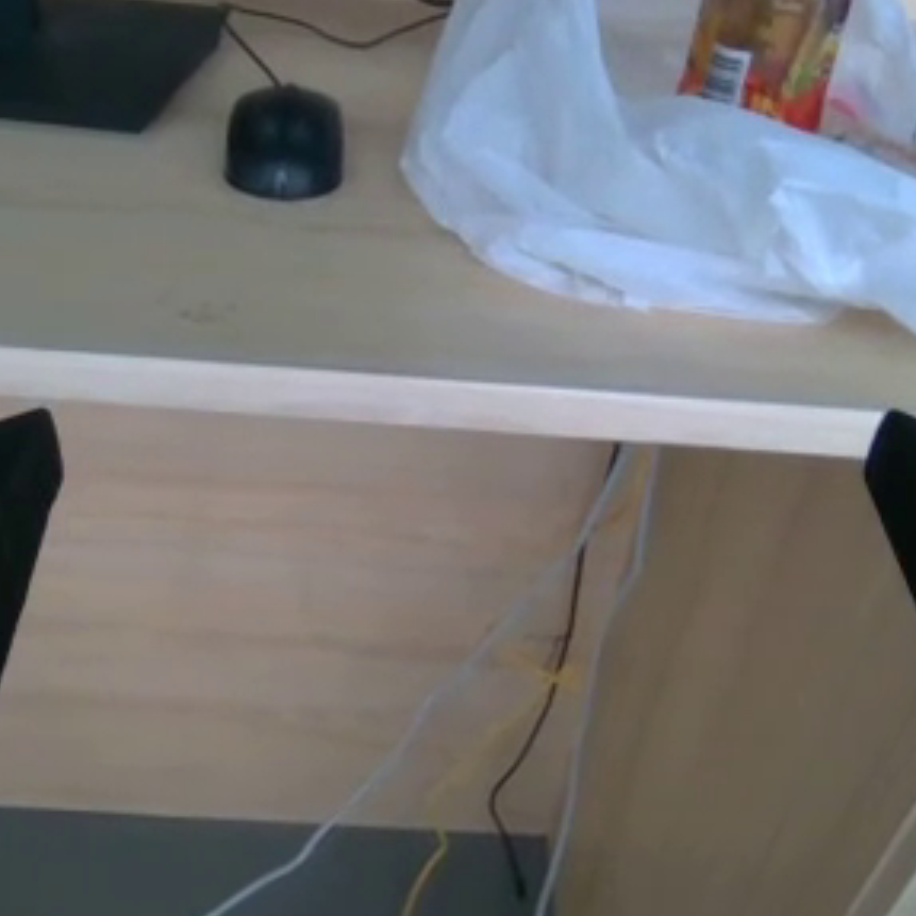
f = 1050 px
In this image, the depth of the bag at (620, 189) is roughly 37.0 cm.
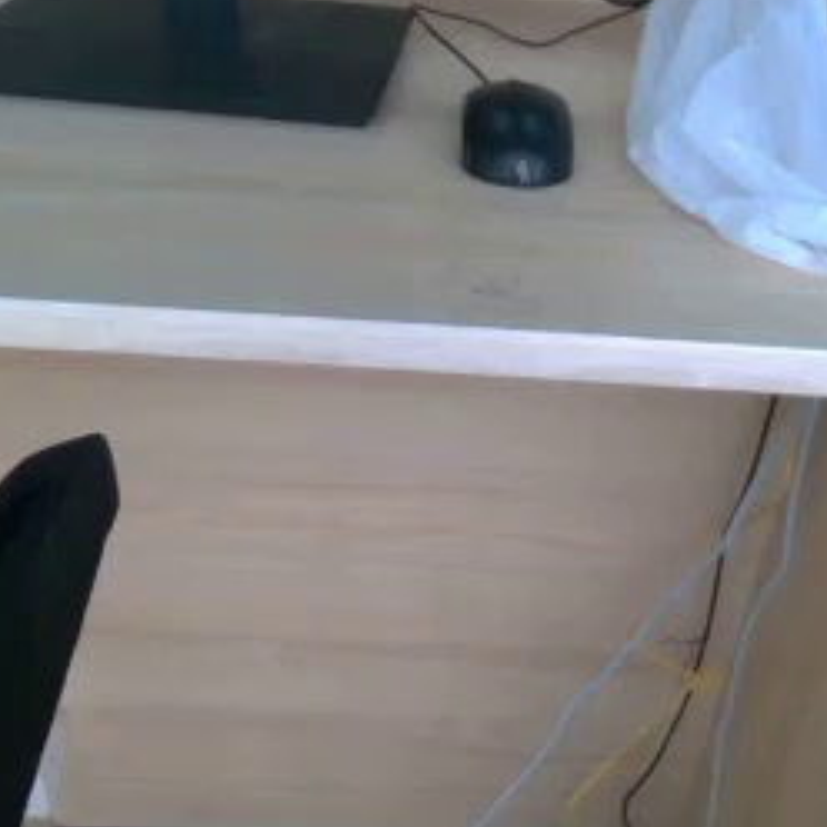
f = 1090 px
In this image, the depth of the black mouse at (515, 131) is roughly 47.0 cm.
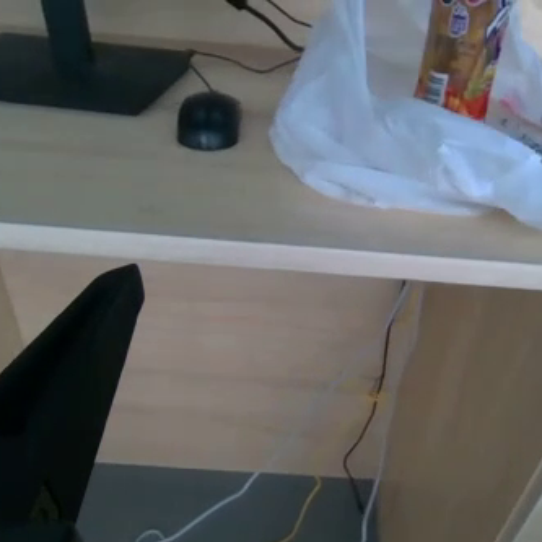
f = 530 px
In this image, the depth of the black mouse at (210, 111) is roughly 42.7 cm.
